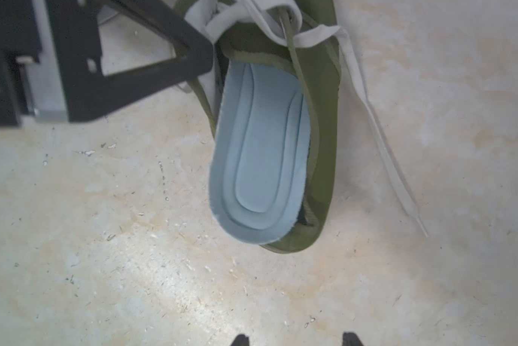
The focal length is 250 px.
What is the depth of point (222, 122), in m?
0.157
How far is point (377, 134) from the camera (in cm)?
23.5
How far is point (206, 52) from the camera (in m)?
0.141
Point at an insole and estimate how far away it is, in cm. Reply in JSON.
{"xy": [265, 158], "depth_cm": 16.6}
